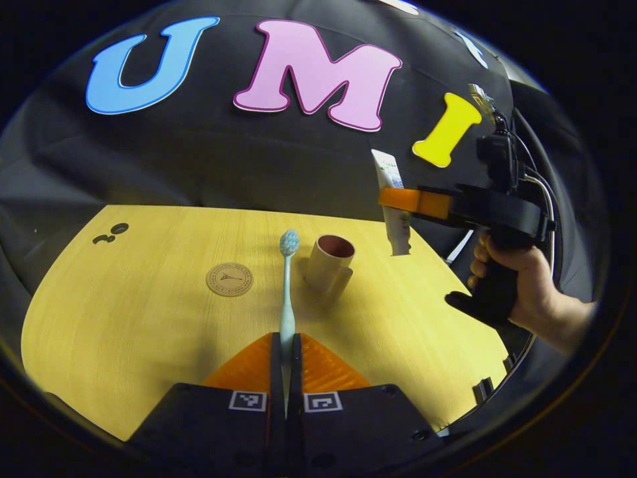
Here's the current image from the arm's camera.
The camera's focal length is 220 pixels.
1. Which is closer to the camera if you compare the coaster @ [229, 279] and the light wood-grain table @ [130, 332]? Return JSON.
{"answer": "light wood-grain table"}
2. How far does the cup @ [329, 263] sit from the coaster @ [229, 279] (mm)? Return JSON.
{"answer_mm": 192}
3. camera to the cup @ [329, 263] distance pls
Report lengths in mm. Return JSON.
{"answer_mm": 362}
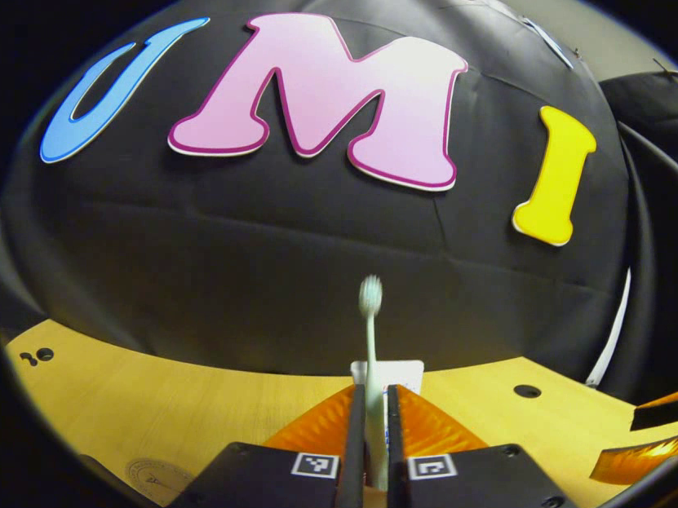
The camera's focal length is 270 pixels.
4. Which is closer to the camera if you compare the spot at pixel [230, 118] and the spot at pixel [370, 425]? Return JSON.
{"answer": "spot at pixel [370, 425]"}
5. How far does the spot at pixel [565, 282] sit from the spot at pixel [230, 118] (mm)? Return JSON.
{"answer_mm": 654}
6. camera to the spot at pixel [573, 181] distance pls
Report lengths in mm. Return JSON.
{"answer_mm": 343}
